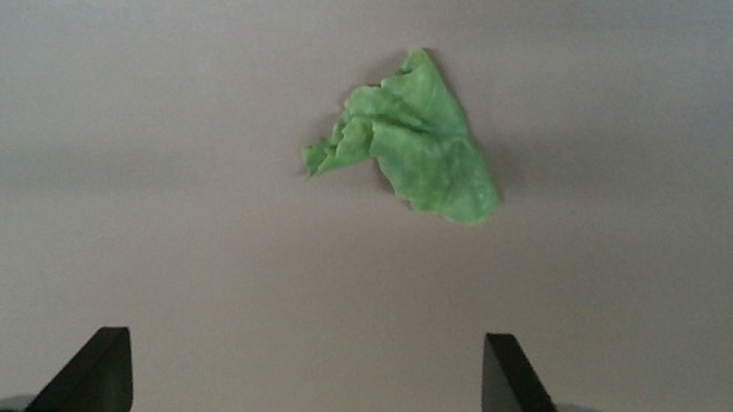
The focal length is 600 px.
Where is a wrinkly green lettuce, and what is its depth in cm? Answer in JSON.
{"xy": [405, 122], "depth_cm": 34.9}
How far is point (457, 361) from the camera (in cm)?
40.5
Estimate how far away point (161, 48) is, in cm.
34.8
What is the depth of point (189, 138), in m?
0.364
